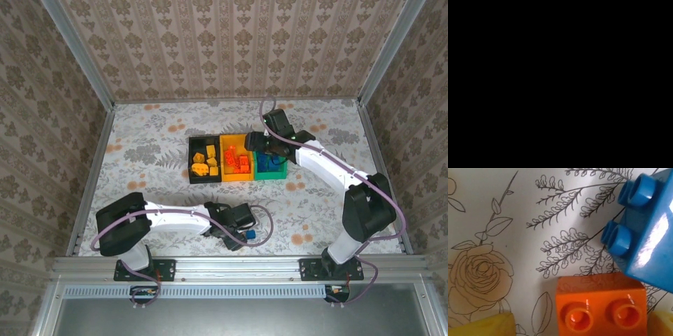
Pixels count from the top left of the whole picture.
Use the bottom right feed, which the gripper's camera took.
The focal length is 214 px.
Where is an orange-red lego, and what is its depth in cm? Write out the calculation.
Location: (600, 326)
Opposite edges: (557, 323), (647, 323)
Size in pixels = 647 - 557 = 90 px
Physical size ≈ 3.2 cm
Depth = focal length * physical size / size in pixels = 214 * 3.2 / 90 = 7.6 cm
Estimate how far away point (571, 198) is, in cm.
8.5
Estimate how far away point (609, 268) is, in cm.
9.1
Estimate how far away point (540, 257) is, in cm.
8.9
